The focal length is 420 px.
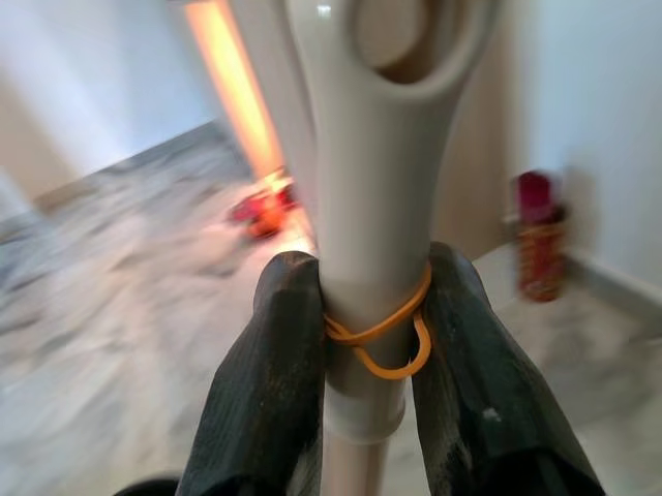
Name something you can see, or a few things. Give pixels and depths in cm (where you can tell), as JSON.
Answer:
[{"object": "orange rubber band", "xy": [389, 331]}, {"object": "broom handle", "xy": [378, 208], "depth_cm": 6.6}]

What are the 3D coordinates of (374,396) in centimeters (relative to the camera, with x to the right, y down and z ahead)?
(0.9, 3.2, 8.9)

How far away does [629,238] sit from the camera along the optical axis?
2.716 ft

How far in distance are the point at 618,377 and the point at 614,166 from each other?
0.415 metres

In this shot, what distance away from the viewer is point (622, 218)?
2.702 ft

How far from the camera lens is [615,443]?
2.546ft

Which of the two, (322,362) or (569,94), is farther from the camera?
(569,94)

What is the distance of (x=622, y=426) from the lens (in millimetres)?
788

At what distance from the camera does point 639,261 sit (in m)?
0.833

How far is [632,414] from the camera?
794 mm

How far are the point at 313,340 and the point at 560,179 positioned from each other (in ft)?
3.264

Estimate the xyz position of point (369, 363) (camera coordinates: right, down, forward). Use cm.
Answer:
(0.7, 2.1, 7.7)

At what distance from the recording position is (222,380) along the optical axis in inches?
2.47

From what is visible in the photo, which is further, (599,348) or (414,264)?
(599,348)

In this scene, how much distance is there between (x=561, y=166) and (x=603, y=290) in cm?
29.4

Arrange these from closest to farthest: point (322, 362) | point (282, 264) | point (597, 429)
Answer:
point (322, 362), point (282, 264), point (597, 429)

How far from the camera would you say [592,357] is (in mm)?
866

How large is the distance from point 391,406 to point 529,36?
3.061 ft
